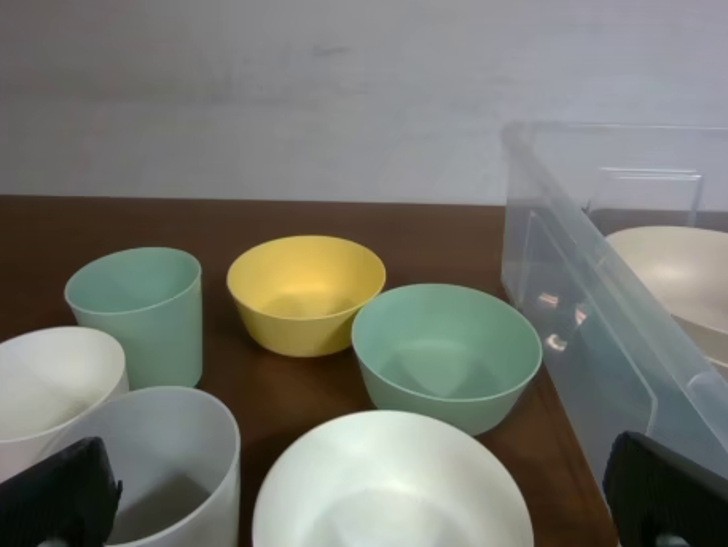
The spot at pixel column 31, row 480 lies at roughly 7.4 centimeters from the camera.
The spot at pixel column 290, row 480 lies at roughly 24.5 centimeters from the camera.
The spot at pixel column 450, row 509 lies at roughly 26.0 centimeters from the camera.
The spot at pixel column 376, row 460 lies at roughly 27.0 centimeters from the camera.
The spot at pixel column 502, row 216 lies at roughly 59.9 centimeters from the camera.
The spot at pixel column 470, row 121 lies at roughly 57.8 centimeters from the camera.
